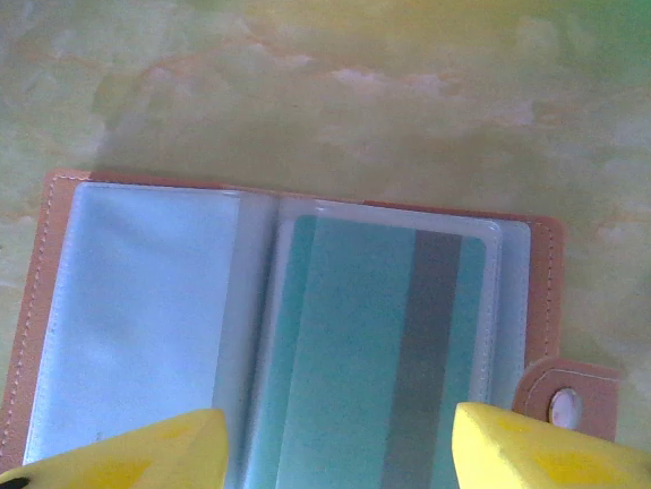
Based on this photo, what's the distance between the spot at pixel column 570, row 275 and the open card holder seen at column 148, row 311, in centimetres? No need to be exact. 12 cm
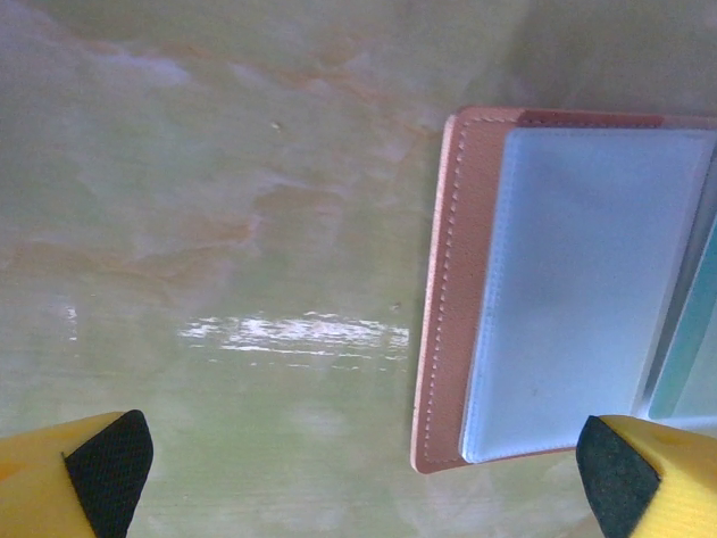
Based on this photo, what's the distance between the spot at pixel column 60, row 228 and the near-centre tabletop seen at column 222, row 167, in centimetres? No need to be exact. 4 cm
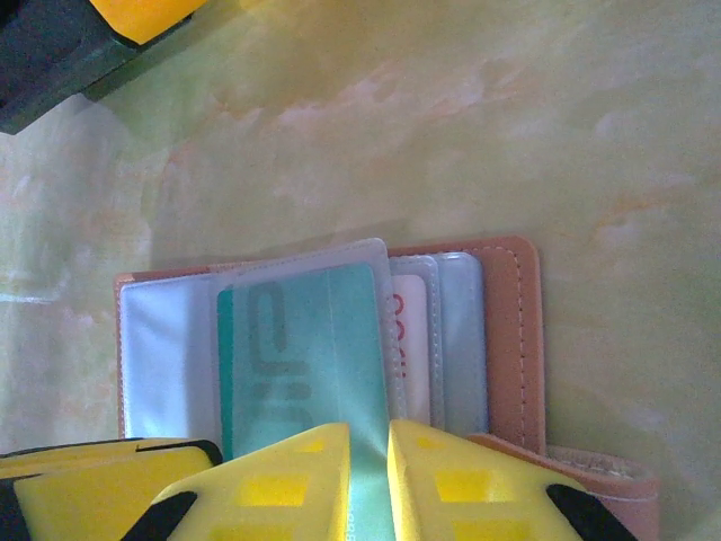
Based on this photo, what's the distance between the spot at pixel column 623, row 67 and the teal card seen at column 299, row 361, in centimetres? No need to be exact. 9 cm
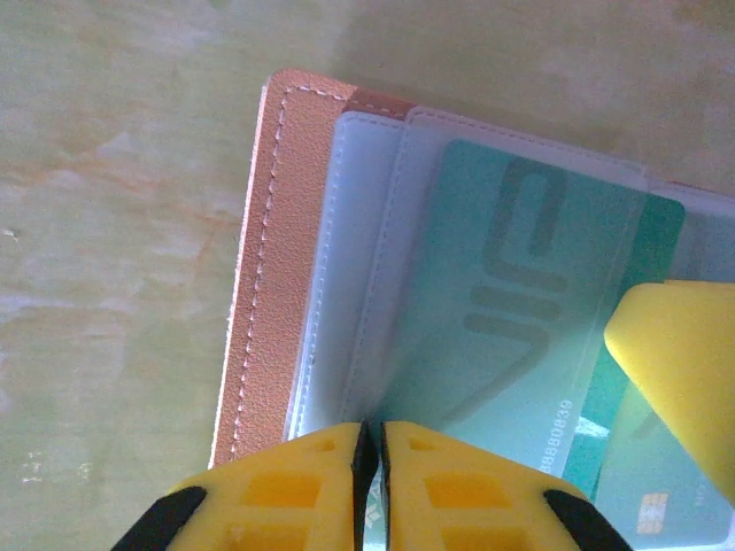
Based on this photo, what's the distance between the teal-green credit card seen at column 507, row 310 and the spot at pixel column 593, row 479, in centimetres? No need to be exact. 5 cm
